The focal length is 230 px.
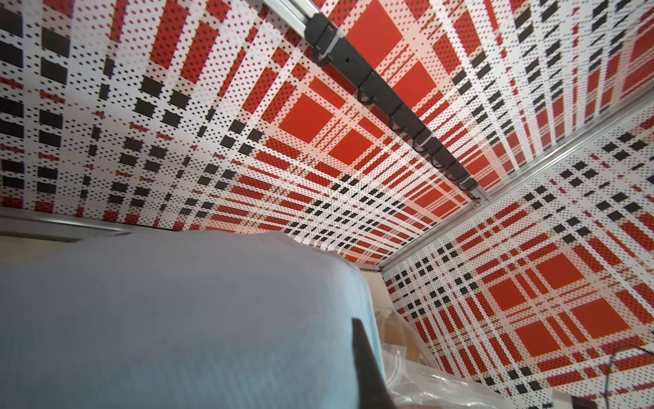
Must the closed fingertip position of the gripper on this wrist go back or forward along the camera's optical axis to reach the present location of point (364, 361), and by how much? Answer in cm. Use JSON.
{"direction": "back", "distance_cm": 2.7}

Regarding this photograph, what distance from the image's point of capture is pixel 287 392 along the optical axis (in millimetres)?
65

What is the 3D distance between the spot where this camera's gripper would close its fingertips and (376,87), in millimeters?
306

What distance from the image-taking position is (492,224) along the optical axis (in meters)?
0.761

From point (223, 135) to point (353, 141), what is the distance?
0.231 m

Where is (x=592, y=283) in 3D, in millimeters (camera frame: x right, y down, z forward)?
(663, 192, 580)

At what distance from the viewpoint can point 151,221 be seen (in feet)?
1.532

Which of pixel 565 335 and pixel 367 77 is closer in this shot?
pixel 367 77

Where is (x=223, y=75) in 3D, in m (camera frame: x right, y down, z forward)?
(-0.139, -0.154, 0.299)

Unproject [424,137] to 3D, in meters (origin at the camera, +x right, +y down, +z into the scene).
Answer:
(0.174, -0.112, 0.427)

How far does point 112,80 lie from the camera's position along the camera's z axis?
0.271m

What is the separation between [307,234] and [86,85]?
1.738 feet

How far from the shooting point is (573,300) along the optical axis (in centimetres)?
59.6

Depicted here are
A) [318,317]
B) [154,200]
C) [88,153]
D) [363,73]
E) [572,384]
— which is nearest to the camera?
[318,317]

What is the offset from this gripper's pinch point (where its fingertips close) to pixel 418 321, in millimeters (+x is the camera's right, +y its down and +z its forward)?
(328, 367, 764)

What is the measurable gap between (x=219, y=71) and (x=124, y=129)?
15.9cm

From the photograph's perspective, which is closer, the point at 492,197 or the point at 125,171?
the point at 125,171

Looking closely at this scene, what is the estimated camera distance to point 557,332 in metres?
0.603

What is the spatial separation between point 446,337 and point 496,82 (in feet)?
2.420

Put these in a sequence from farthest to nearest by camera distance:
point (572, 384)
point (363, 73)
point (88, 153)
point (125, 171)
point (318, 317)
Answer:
point (572, 384), point (125, 171), point (88, 153), point (363, 73), point (318, 317)

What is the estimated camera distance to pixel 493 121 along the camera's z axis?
0.505m

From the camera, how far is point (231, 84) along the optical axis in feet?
1.018

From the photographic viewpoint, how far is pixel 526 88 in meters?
0.457

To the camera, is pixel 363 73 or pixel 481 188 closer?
pixel 363 73

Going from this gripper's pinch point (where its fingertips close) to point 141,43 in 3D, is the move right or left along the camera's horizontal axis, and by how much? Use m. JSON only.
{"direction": "left", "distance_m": 0.208}

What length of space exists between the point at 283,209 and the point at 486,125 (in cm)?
49.7

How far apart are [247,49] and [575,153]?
2.905ft
